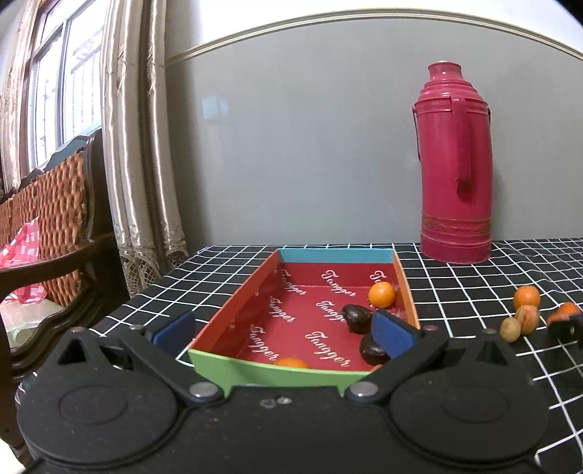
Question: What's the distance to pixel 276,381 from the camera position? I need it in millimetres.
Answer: Around 162 millimetres.

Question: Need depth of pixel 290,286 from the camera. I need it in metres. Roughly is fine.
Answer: It's 0.40 metres away.

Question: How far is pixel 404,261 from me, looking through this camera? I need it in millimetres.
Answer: 451 millimetres or so.

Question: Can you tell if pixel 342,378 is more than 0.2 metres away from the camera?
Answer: no

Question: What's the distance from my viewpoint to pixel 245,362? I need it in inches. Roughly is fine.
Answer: 7 inches from the camera.

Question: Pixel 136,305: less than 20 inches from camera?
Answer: yes

